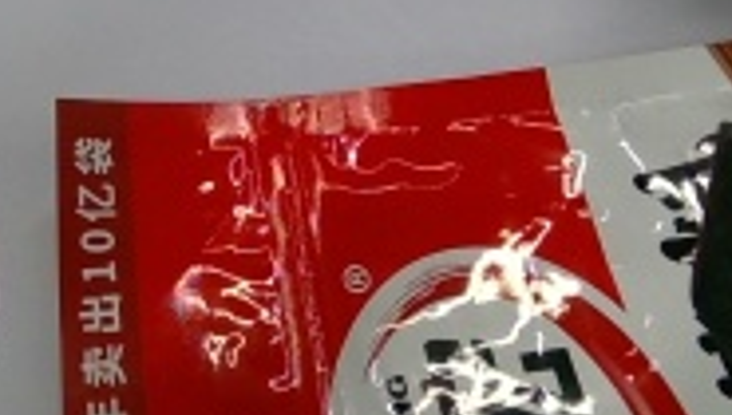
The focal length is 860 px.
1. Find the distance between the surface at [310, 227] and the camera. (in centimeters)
Approximately 16.7 centimetres.
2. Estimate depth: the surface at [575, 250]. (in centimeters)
Approximately 17.2 centimetres.
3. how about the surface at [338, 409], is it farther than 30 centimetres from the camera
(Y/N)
N.
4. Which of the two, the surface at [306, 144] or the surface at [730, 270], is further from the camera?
The surface at [306, 144].
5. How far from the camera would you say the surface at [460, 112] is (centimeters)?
Approximately 18.1 centimetres.
